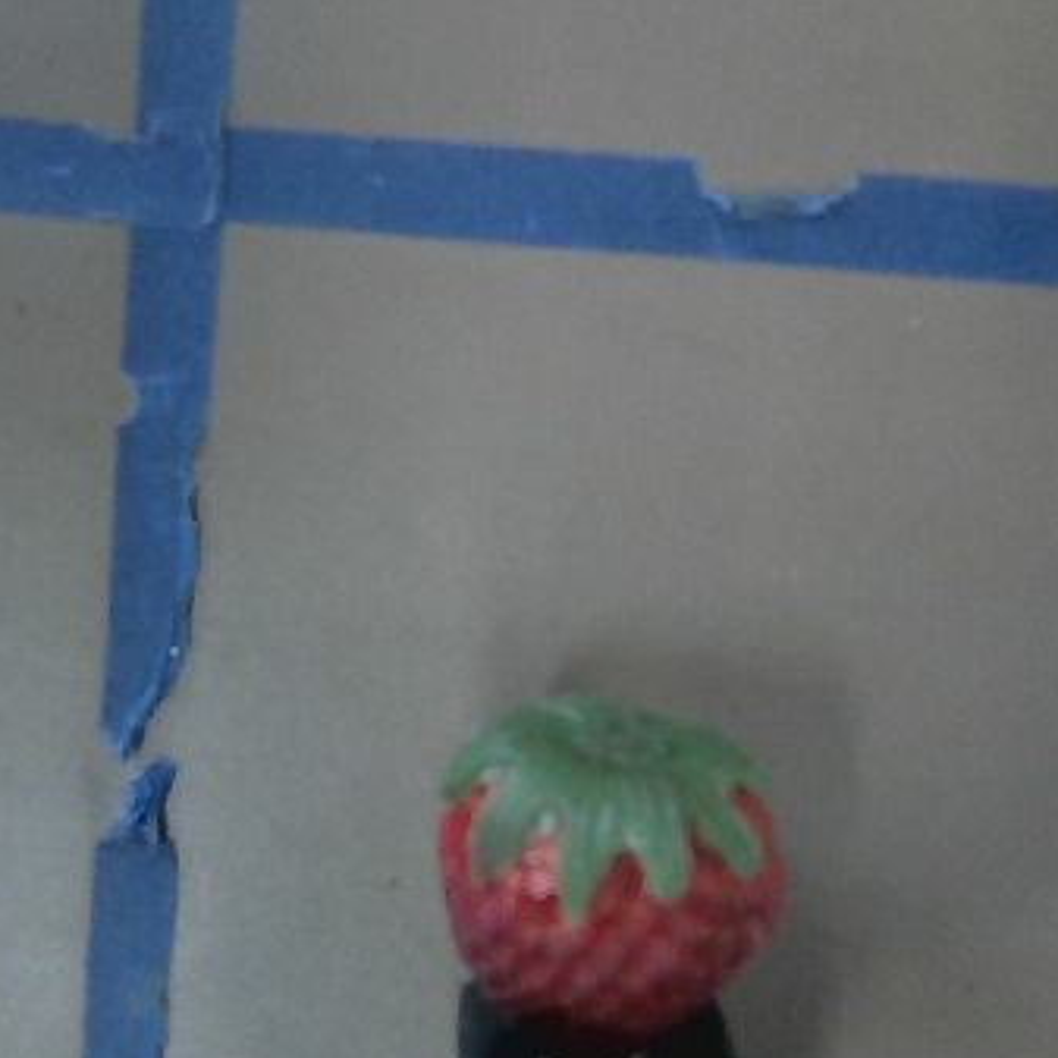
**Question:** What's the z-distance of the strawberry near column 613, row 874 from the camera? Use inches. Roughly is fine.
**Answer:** ~5 in.

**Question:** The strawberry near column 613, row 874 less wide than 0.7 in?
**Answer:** No.

